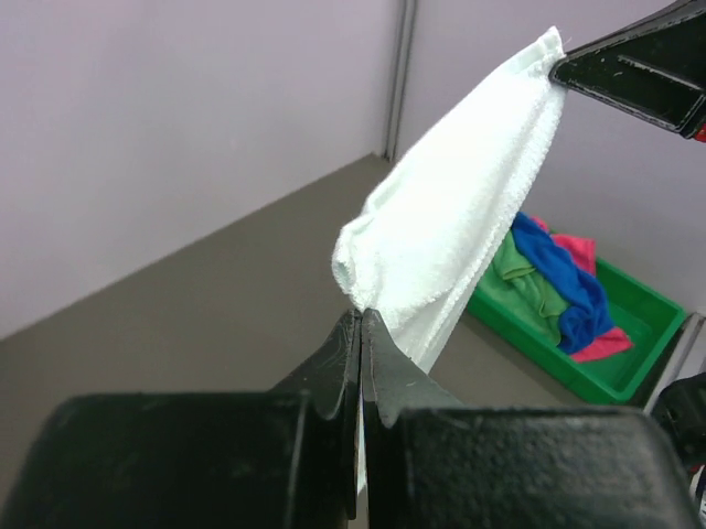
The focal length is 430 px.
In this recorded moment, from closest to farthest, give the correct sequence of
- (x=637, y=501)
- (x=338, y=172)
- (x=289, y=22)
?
(x=637, y=501), (x=289, y=22), (x=338, y=172)

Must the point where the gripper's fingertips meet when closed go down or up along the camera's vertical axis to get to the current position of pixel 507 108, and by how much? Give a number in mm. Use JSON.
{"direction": "up", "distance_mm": 104}

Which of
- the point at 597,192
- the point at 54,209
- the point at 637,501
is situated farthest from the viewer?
the point at 597,192

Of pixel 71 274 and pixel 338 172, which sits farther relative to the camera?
pixel 338 172

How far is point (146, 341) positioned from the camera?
65.4 cm

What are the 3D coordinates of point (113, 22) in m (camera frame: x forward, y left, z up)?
(0.527, 0.304, 0.301)

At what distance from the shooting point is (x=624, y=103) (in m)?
0.257

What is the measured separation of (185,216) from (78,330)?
25.2 cm

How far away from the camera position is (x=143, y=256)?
0.755 meters

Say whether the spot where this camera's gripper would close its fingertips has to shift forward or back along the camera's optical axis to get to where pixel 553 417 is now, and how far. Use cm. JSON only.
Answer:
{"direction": "back", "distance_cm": 11.6}

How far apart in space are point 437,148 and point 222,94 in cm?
59.6

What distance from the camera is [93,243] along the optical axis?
67.1 centimetres

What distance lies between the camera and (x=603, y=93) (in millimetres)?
257

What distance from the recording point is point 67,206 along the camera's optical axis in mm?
610

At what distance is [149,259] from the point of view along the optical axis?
2.517ft

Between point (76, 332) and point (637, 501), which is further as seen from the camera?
point (76, 332)

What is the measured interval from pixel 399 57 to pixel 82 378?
847 mm

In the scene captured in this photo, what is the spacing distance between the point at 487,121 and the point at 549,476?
0.710 ft

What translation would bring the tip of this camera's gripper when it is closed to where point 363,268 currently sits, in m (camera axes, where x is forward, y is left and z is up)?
(0.005, -0.001, 0.018)

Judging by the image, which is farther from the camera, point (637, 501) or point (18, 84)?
point (18, 84)

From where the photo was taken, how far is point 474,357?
0.676m

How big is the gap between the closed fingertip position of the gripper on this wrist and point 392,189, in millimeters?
64

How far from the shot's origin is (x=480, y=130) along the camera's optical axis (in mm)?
216

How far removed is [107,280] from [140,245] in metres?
0.080

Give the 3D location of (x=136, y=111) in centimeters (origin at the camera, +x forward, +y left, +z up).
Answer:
(60.7, 31.6, 21.9)

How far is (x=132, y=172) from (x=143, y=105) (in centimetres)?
10.5

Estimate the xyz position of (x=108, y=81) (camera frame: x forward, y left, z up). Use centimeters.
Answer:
(55.9, 32.8, 24.2)
